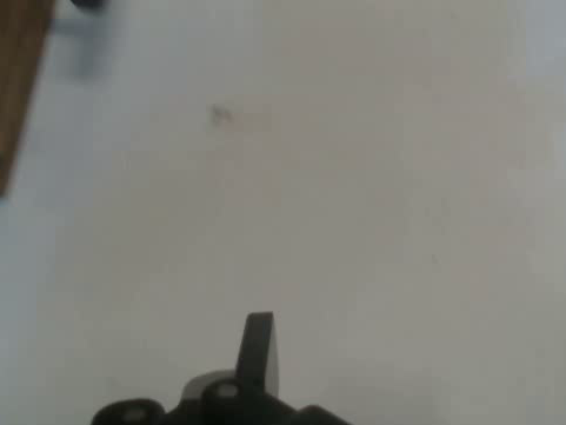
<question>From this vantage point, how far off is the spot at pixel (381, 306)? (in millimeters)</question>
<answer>Maybe 332 millimetres.</answer>
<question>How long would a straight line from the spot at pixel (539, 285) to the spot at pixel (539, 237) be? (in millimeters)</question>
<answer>Just about 22 millimetres.</answer>
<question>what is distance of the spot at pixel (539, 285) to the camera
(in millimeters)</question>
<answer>Estimated at 324 millimetres.</answer>
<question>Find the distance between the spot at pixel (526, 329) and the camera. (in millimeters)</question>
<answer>Around 322 millimetres.</answer>
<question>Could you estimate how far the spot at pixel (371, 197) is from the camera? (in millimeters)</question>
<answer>341 millimetres or so.</answer>
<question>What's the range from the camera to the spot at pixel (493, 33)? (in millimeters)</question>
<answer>Somewhere near 347 millimetres.</answer>
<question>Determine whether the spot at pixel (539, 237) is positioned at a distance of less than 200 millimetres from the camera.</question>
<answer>no</answer>
